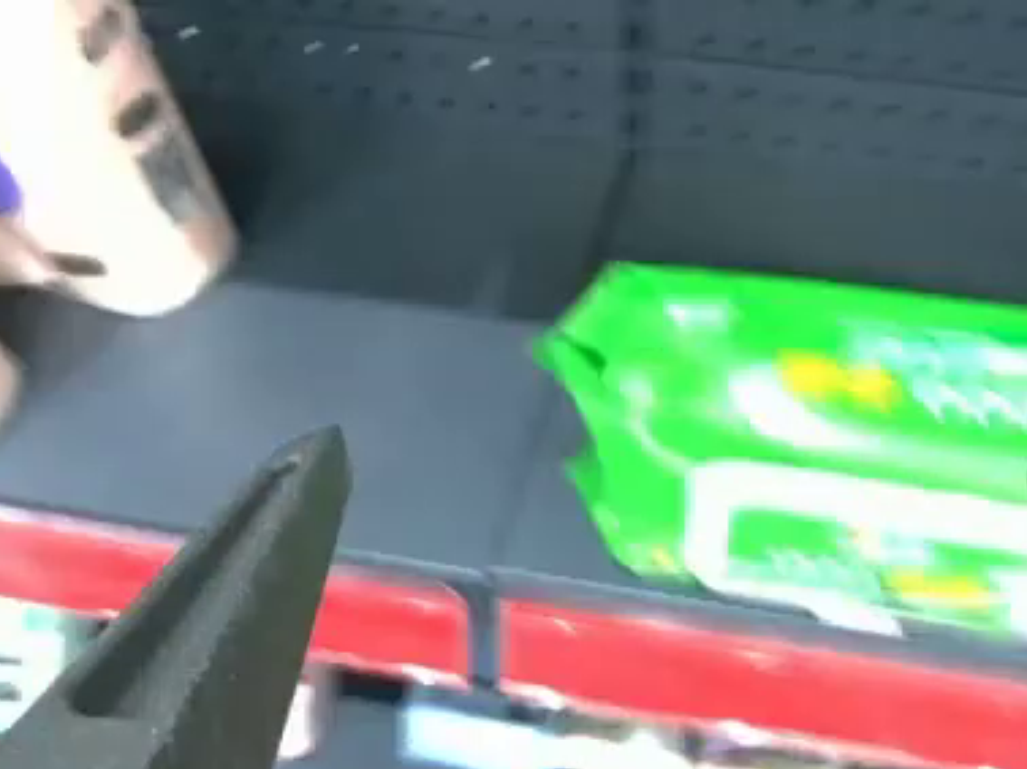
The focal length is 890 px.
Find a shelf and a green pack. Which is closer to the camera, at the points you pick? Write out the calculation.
Shelf: pixel (321, 368), depth ≈ 40.6 cm
Green pack: pixel (919, 463), depth ≈ 25.8 cm
Compare the depths: 25.8 < 40.6
Answer: green pack
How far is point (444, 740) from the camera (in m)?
0.749
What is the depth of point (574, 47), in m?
0.475
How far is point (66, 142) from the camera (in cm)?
36.2
